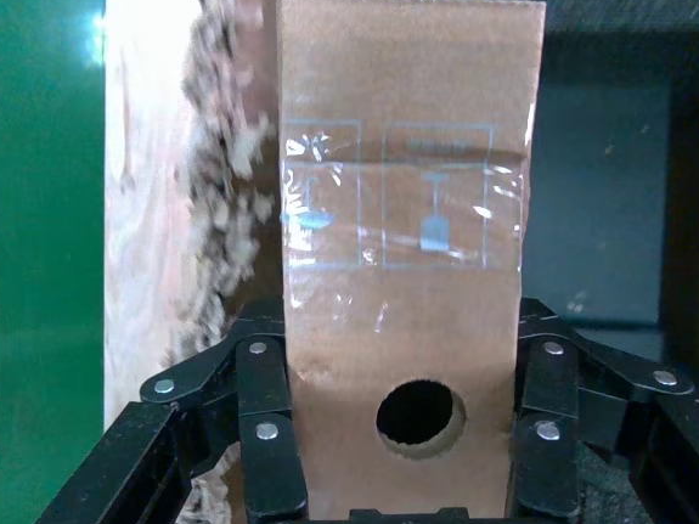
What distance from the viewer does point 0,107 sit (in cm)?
40.7

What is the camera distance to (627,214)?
399 mm

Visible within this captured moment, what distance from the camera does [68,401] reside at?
16.73 inches

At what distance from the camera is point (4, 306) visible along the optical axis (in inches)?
16.69

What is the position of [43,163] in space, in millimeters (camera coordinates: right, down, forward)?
(-238, -76, 407)

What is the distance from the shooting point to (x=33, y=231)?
414 mm

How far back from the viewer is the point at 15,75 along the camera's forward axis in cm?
40.2

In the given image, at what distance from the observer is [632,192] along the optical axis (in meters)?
0.397

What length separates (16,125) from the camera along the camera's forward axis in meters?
0.407

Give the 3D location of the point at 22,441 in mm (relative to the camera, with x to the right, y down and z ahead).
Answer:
(-272, 150, 431)

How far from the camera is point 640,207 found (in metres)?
0.397
